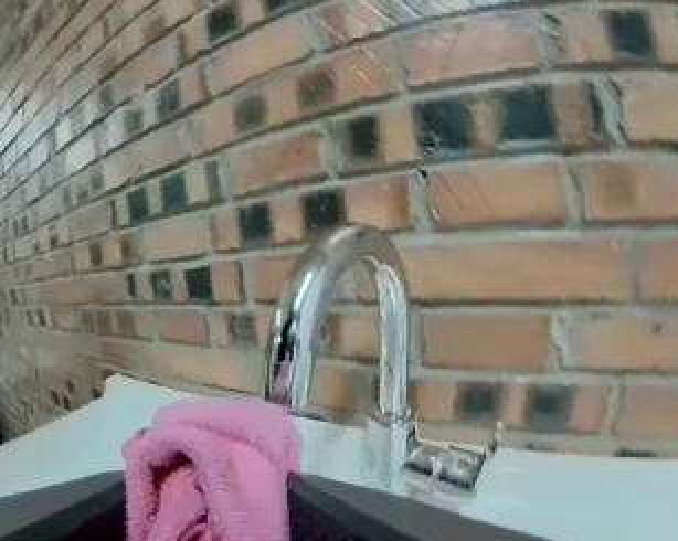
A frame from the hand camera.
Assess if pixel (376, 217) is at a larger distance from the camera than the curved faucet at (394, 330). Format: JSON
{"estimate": true}
